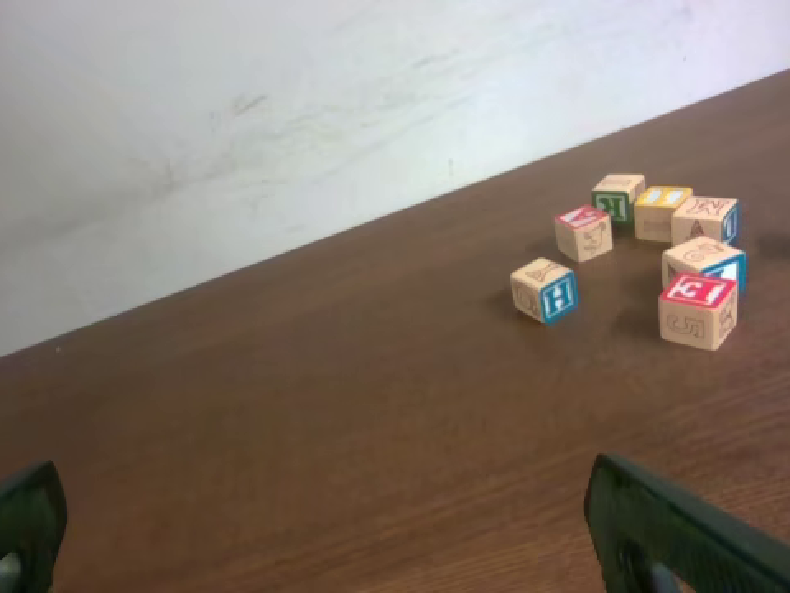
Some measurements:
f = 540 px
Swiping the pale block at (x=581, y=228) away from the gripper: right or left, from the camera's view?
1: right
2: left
1: right
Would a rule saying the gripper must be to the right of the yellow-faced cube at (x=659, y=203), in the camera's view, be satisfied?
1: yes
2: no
2: no
